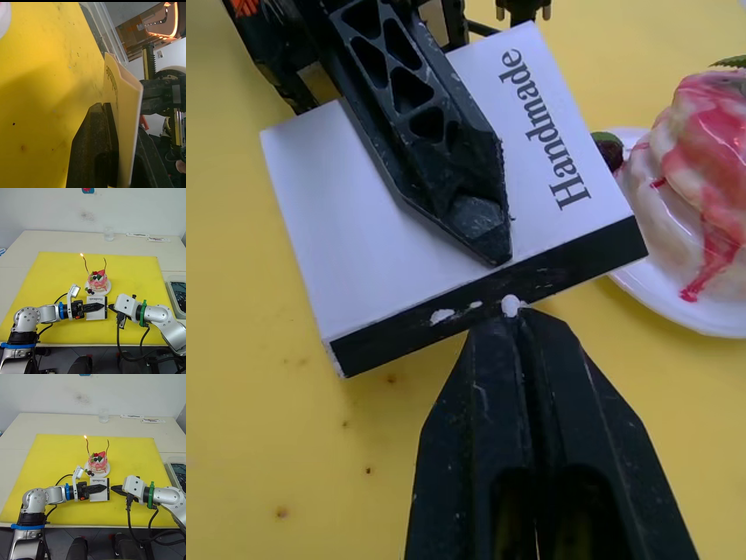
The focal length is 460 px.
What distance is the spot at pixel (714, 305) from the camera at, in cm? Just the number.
18.1
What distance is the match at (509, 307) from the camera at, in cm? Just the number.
10.6
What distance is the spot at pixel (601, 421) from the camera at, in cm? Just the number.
6.4
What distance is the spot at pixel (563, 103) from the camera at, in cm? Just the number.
12.1
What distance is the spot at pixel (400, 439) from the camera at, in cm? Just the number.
13.8
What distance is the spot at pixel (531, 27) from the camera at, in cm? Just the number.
12.8
